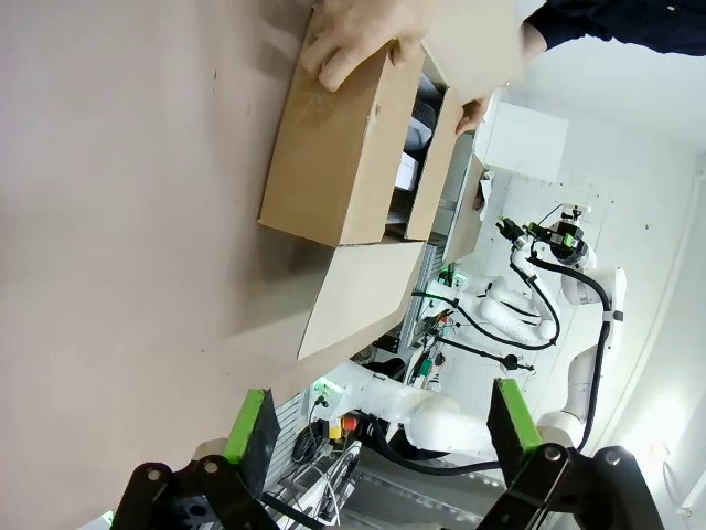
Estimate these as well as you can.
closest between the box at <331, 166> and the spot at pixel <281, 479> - The box at <331, 166>
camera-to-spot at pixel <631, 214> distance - 8.9 ft
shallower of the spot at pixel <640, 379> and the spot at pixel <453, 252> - The spot at pixel <453, 252>
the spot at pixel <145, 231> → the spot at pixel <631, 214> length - 11.4 ft
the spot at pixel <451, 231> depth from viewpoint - 6.3 ft
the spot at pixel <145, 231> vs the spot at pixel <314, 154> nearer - The spot at pixel <145, 231>
